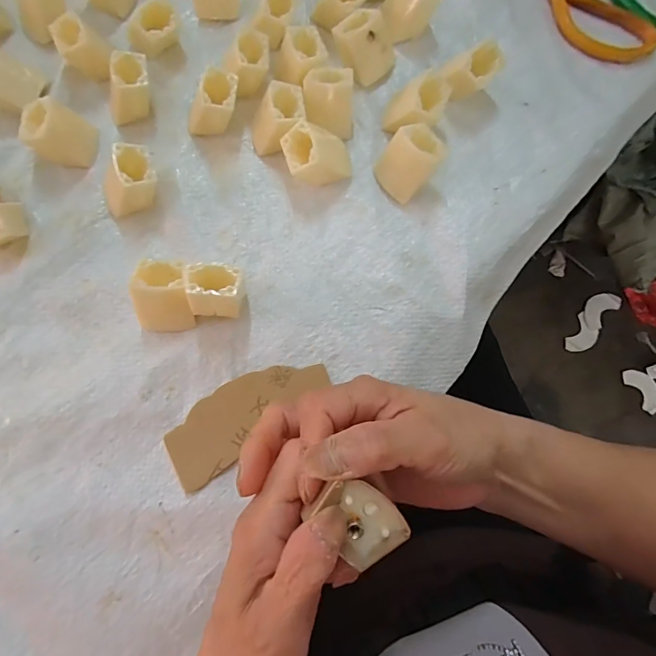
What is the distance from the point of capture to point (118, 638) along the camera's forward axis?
0.798 ft

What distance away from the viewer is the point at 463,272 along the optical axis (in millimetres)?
303

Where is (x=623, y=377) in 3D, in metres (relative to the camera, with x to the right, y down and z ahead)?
(0.699, 0.118, 1.003)

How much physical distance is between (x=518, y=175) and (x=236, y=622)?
33.3cm

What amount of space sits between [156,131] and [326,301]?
0.651 ft

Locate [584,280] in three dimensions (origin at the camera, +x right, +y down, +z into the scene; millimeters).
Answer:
(628, -116, 1039)

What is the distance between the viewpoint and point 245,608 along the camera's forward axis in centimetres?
16.6

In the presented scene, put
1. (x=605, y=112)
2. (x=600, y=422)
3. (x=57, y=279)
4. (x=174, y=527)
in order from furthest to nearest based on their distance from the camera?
(x=600, y=422) → (x=605, y=112) → (x=57, y=279) → (x=174, y=527)

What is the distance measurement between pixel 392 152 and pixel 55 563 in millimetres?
344

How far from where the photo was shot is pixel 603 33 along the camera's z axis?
1.143ft

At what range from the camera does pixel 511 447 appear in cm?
21.0

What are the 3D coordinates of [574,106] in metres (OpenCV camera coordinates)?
(0.196, -0.176, 0.336)

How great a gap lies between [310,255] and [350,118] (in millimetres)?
114

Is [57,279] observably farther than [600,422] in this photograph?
No

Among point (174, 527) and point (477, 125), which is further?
point (477, 125)

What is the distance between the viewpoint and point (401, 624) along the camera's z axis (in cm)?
26.5

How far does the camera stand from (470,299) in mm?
307

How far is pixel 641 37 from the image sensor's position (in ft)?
1.14

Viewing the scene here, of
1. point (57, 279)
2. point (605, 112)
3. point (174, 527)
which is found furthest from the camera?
point (605, 112)

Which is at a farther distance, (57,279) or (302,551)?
(57,279)

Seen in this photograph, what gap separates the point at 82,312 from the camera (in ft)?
0.99

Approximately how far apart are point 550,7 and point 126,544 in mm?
520

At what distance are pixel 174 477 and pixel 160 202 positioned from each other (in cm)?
20.1
